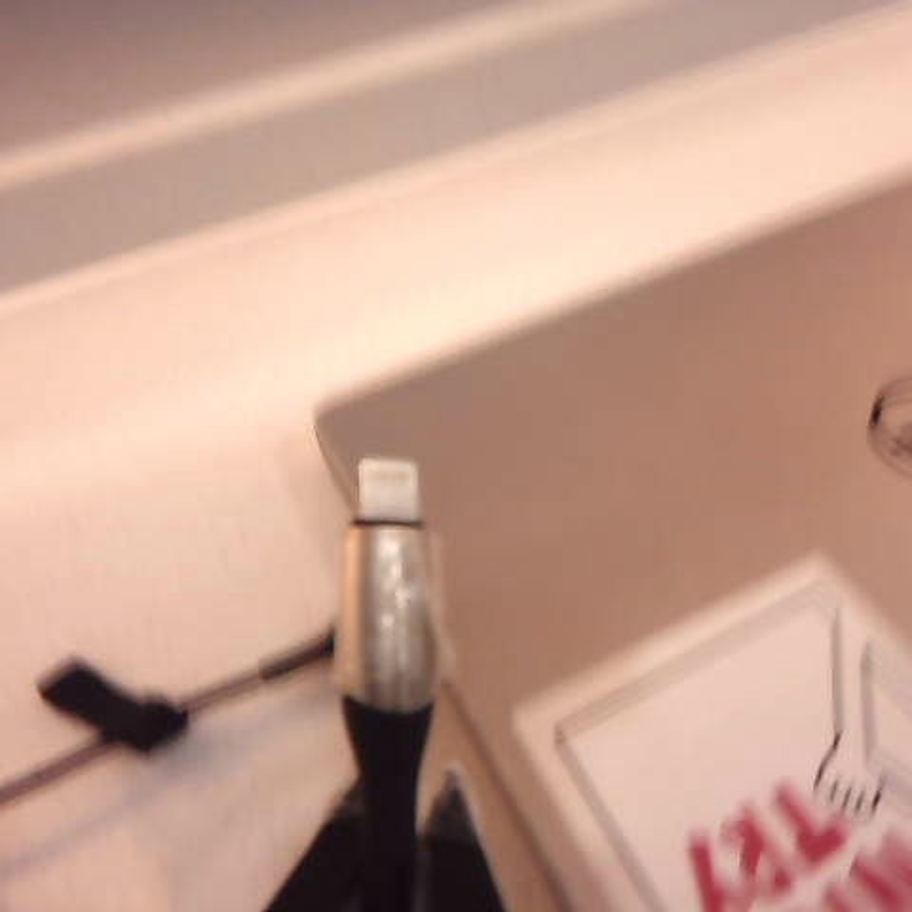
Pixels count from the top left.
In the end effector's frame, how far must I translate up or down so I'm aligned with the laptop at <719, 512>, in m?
down 0.051

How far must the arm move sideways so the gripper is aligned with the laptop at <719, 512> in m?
right 0.073

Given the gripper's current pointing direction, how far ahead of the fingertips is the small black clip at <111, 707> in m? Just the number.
0.105

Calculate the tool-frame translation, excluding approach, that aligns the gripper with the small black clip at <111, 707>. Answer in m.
left 0.092, down 0.091

